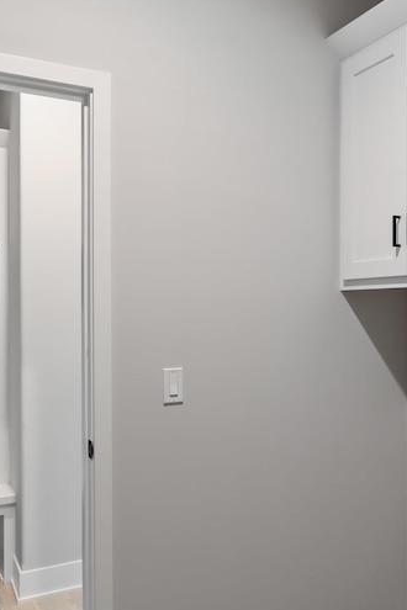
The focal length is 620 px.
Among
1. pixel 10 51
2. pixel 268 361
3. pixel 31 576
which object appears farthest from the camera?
pixel 31 576

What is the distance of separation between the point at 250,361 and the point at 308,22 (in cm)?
129

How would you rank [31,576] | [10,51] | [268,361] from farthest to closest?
[31,576]
[268,361]
[10,51]

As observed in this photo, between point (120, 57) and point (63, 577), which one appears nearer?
point (120, 57)

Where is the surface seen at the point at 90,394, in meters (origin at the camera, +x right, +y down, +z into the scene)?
(-0.35, 0.28, 1.96)

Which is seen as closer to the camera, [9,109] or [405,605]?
[405,605]

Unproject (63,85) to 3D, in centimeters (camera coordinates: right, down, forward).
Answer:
(-42, -66, 192)

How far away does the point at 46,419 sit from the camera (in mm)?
3120

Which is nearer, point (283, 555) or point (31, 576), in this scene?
point (283, 555)

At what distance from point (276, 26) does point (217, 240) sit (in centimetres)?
83

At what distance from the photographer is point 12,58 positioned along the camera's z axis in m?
1.84

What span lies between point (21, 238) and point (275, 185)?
138 centimetres

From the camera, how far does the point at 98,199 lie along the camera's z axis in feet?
6.41

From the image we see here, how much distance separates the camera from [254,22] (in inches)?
88.0

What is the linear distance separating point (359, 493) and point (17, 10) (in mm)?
2061

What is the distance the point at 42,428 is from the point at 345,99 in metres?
2.07

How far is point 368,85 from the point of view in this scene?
225 cm

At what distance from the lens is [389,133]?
2138mm

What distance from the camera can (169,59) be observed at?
2080 mm

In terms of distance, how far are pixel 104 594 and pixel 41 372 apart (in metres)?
1.39

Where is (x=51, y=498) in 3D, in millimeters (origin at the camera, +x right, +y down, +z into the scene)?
(-755, 967, 3105)

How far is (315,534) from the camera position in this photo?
233 cm

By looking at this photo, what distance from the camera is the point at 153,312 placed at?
2039 millimetres
